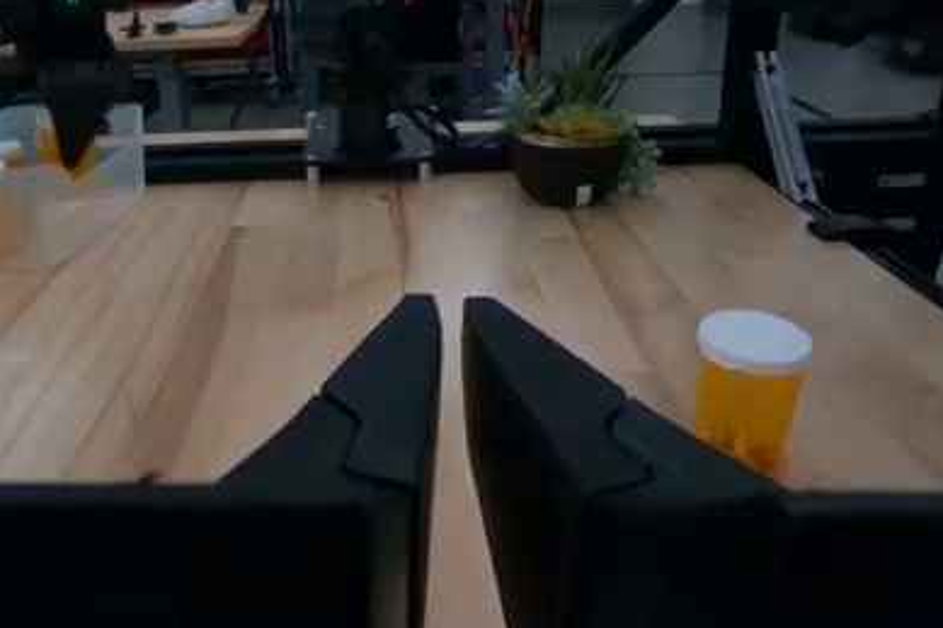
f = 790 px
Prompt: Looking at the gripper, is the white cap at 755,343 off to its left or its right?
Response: right

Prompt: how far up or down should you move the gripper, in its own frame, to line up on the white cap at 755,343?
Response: down 11.7 centimetres

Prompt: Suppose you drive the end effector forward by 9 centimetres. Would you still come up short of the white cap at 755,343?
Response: yes

